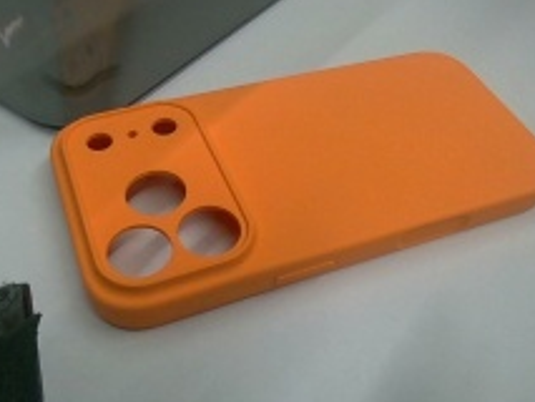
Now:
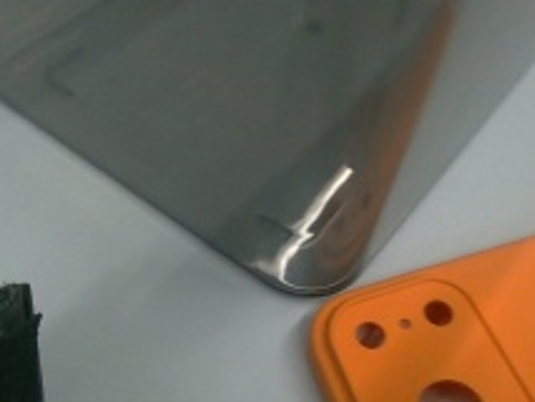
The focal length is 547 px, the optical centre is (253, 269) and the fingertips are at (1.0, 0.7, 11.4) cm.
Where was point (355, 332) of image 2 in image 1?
[85, 140]
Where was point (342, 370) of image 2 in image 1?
[67, 167]
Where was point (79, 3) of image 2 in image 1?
out of view
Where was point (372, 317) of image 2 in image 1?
[104, 130]
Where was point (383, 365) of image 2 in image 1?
[103, 162]
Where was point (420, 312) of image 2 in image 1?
[148, 126]
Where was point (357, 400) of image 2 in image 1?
[74, 187]
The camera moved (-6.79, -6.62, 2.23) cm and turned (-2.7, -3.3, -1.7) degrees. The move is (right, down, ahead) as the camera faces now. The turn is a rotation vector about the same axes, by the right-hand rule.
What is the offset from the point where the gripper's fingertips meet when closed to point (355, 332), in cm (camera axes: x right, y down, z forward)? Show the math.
In image 1: (85, 140)
Lens distortion: small
With the camera's turn undone = (85, 140) rotated by (2.7, 3.3, 1.7) degrees = (121, 110)
Shift in x = 121 - 355 = -234 px
Pixels from centre = 121 - 253 = -132 px
Depth = (focal length * move right - pixels from centre * move ahead) / shift = (547 * (-6.79) - (-132) * 2.23) / (-234) = (-3714.13 - (-294.36)) / (-234) = -3419.77 / (-234) = 14.6 cm
Right of the camera = (x - centre x) * depth / focal length = (355 - 253) * 14.6 / 547 = 2.7 cm
Down from the camera = (y - centre y) * depth / focal length = (332 - 269) * 14.6 / 547 = 1.7 cm
Offset = (right, down, depth) - fingertips = (2.7, 1.7, 14.6) - (1.0, 0.7, 11.4) = (1.7, 1.0, 3.2) cm
Is that point where the fingertips would close? no
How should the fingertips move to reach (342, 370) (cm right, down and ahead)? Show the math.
In image 1: (67, 167)
Lens distortion: small
With the camera's turn undone = (67, 167) rotated by (2.7, 3.3, 1.7) degrees = (103, 137)
Shift in x = 103 - 342 = -239 px
Pixels from centre = 103 - 253 = -150 px
Depth = (focal length * move right - pixels from centre * move ahead) / shift = (547 * (-6.79) - (-150) * 2.23) / (-239) = (-3714.13 - (-334.5)) / (-239) = -3379.63 / (-239) = 14.1 cm
Right of the camera = (x - centre x) * depth / focal length = (342 - 253) * 14.1 / 547 = 2.3 cm
Down from the camera = (y - centre y) * depth / focal length = (370 - 269) * 14.1 / 547 = 2.6 cm
Offset = (right, down, depth) - fingertips = (2.3, 2.6, 14.1) - (1.0, 0.7, 11.4) = (1.3, 1.9, 2.7) cm
Is that point where the fingertips would close? no
